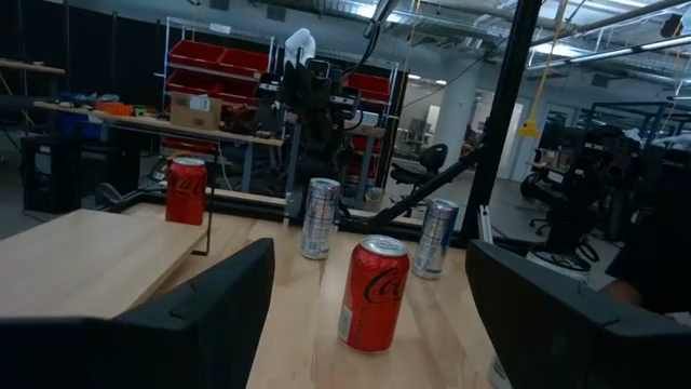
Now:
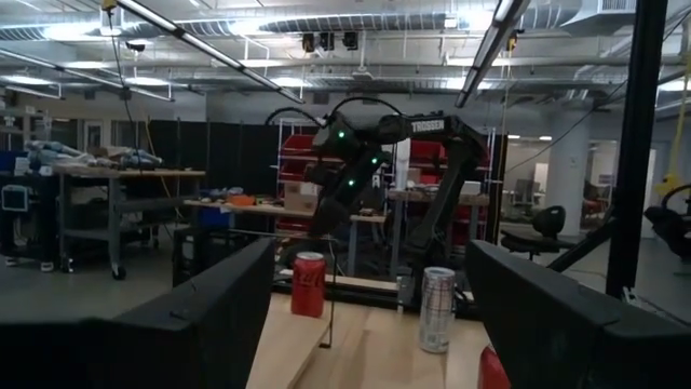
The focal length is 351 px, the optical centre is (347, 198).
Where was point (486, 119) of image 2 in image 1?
[391, 54]
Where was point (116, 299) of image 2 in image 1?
out of view
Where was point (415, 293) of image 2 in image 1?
[301, 206]
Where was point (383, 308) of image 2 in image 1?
[269, 221]
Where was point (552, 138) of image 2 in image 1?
[446, 82]
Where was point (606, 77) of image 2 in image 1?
[498, 29]
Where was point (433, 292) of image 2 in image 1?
[317, 201]
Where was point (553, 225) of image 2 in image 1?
[436, 160]
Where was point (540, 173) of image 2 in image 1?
[432, 115]
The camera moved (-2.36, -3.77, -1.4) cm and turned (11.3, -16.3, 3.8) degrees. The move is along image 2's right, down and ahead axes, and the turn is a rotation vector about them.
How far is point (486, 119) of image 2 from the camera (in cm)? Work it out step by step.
In image 1: (391, 54)
Lens distortion: small
Corrected for the turn = (391, 54) rotated by (-11.3, 16.3, -3.8) degrees = (485, 117)
Shift in y = 117 − 119 = -2 px, too small to triangulate
Estimated depth ≈ 484.5 cm
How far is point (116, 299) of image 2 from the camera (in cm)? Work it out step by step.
In image 1: out of view, so can't triangulate
Estimated depth ≈ 298.5 cm
